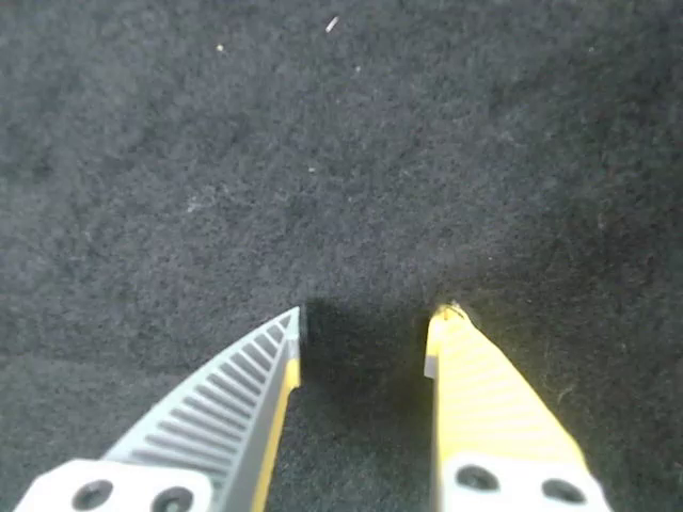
| pixel (319,349) camera range (m) | 0.125 |
| pixel (622,486) to pixel (139,41) depth separation (m) | 0.025 |
| pixel (411,443) distance from viewpoint (m) | 0.131 |
| pixel (526,493) depth (from camera) (m) | 0.069 |
| sensor-to-pixel (27,461) distance (m) | 0.139 |
| pixel (526,493) distance from pixel (622,486) (m) | 0.086 |
